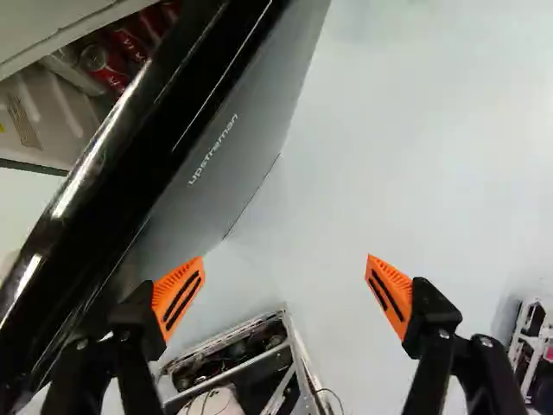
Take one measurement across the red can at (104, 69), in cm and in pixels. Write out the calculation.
Actual size: about 5.9 cm
Edge pixels: (97, 79), (115, 55)
Size in pixels = sqrt((115 - 97)^2 + (79 - 55)^2) = 30 px
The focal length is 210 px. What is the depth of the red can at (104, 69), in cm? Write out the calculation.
Depth = focal length * actual size / size in pixels = 210 * 5.9 / 30 = 41.3 cm
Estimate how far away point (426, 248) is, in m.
1.015
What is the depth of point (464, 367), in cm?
10.3
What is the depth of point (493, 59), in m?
1.038
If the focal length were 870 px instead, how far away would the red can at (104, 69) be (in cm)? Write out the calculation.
Depth = focal length * actual size / size in pixels = 870 * 5.9 / 30 = 171.1 cm
